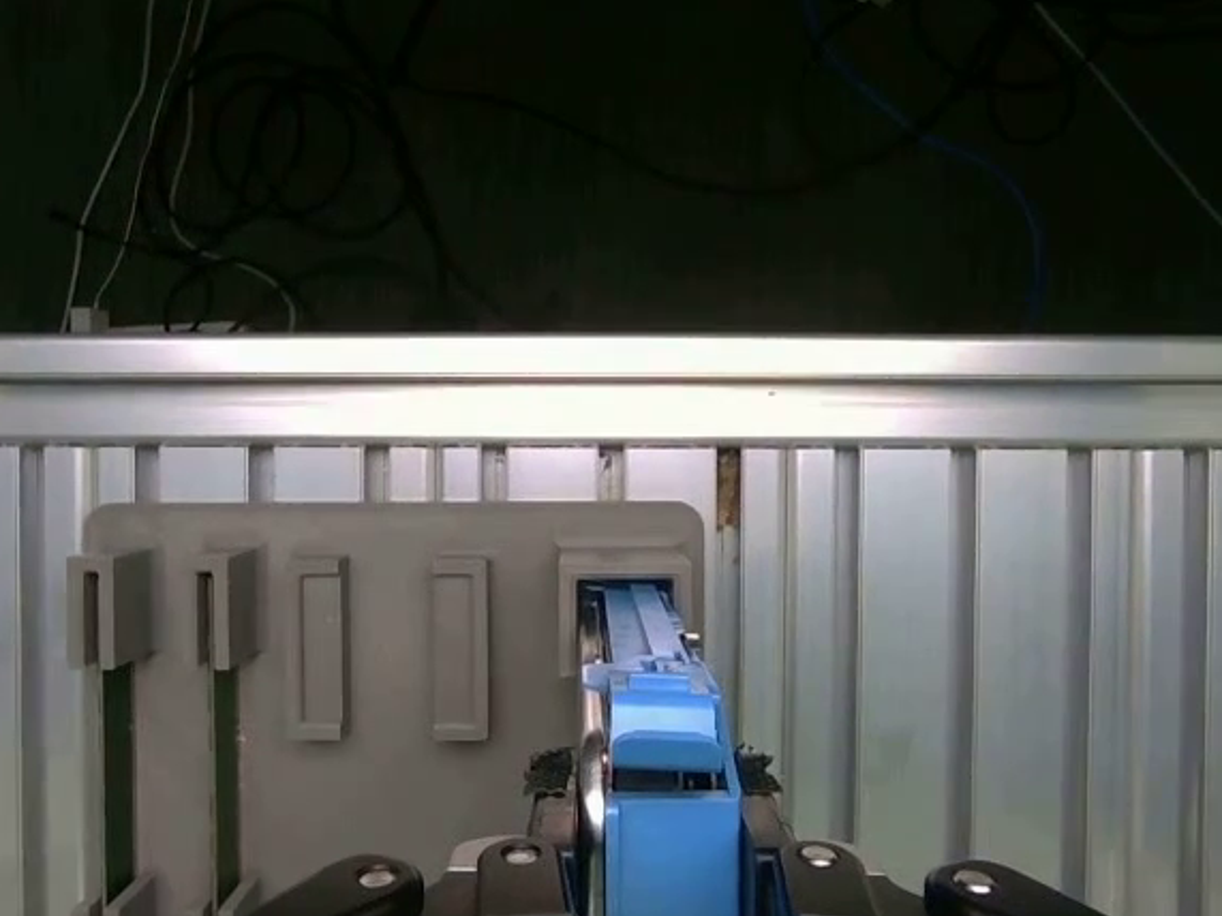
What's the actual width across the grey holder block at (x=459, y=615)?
About 1.9 centimetres.
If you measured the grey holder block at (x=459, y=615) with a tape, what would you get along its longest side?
About 5.9 centimetres.
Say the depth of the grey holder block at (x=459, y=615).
About 27.2 centimetres.
